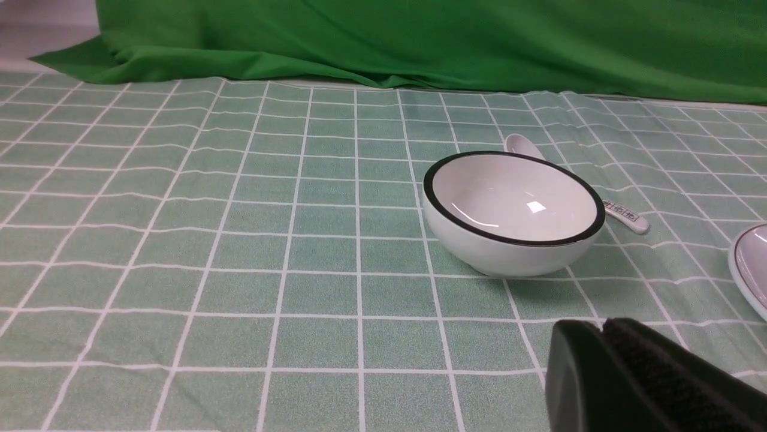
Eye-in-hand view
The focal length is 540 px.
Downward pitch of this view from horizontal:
34 degrees
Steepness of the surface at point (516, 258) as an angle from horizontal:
76 degrees
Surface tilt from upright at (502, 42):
10 degrees
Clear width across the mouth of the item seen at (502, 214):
10cm
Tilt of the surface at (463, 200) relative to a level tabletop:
38 degrees
